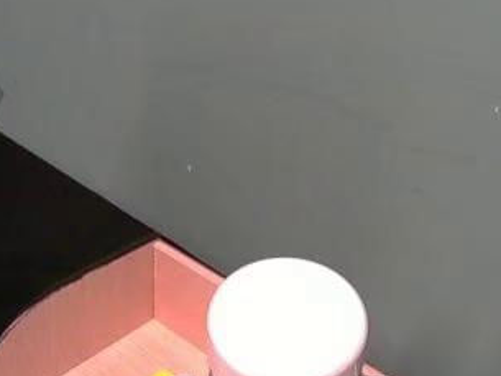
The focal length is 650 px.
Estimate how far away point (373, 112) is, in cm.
40.7
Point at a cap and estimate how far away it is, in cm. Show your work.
Position in the image: (286, 329)
Opposite edges: (211, 352), (363, 352)
Span in pixels = 363 - 211 = 152 px
True span ≈ 3.0 cm
Depth = focal length * true span / span in pixels = 650 * 3.0 / 152 = 12.8 cm
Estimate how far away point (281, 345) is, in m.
0.127
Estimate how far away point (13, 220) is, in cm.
60.3
